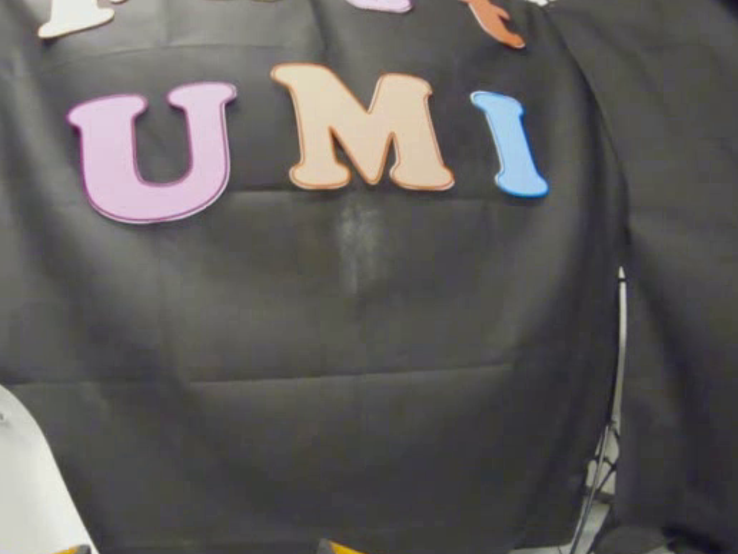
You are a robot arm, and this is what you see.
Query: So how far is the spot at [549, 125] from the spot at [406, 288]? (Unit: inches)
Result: 25.7 in
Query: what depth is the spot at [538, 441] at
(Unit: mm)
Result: 953 mm
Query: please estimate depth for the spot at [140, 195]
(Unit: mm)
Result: 735 mm
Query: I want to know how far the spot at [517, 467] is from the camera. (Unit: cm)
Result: 93.0 cm
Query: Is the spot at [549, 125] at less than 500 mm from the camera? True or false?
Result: false
